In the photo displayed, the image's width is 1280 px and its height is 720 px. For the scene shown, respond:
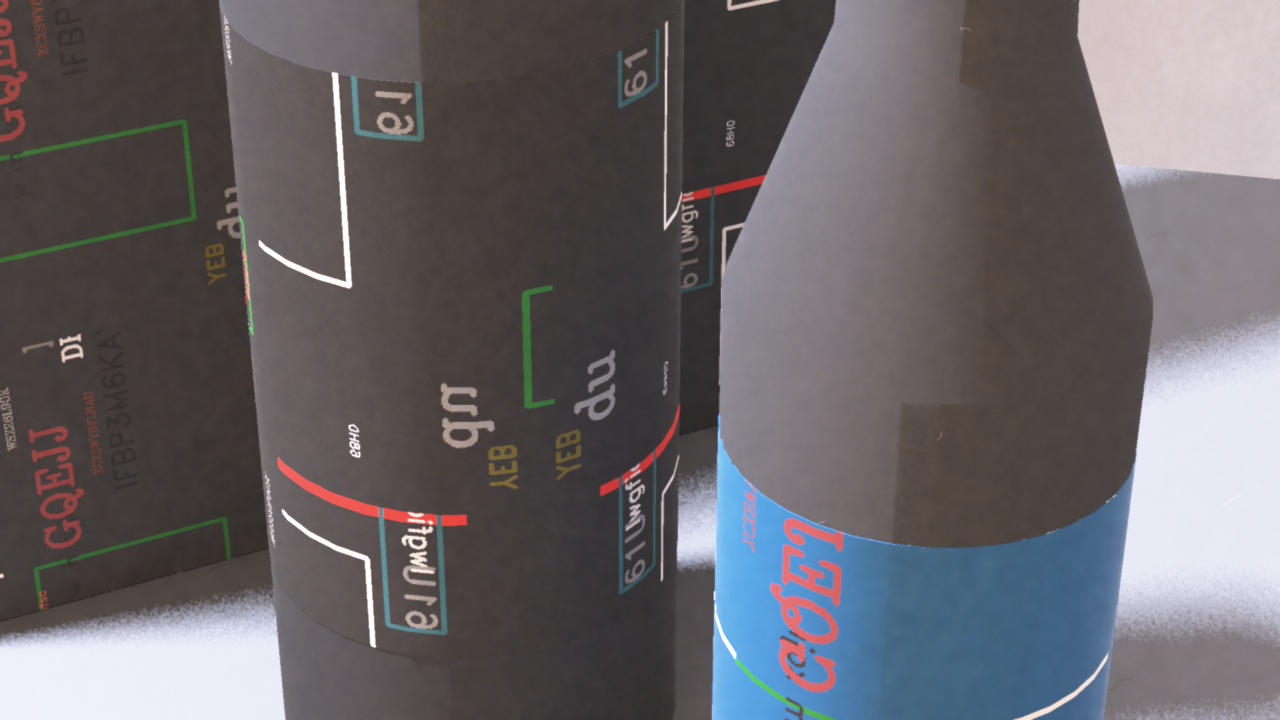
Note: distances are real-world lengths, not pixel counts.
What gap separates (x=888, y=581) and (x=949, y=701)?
0.022 meters

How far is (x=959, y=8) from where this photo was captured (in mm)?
315

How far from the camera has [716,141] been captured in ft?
1.765

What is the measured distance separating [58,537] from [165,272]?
61mm

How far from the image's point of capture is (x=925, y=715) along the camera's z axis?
355 mm

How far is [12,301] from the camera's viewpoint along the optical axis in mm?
480

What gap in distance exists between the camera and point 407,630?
1.438 ft

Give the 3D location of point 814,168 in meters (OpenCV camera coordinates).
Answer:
(0.023, -0.025, 0.333)

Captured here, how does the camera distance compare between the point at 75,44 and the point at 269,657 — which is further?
the point at 269,657

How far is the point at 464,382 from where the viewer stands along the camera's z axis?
1.348 ft

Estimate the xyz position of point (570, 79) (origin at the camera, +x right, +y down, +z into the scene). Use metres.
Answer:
(-0.011, -0.043, 0.389)

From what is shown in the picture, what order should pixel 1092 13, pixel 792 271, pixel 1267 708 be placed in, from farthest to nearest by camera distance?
pixel 1092 13
pixel 1267 708
pixel 792 271

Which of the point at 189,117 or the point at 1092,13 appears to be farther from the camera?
the point at 1092,13

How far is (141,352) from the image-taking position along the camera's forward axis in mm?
499

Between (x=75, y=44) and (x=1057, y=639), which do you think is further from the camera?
(x=75, y=44)

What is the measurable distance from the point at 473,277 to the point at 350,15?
4.7cm

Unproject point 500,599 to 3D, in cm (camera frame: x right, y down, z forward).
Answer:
(-2.4, 4.1, 43.4)

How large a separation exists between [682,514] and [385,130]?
180mm

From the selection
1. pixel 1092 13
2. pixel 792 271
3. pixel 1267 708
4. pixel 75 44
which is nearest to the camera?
pixel 792 271

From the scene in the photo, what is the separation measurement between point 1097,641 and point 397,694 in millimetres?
138

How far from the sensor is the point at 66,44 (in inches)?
18.13

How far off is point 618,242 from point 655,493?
57 mm

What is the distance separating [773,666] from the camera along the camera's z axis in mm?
363
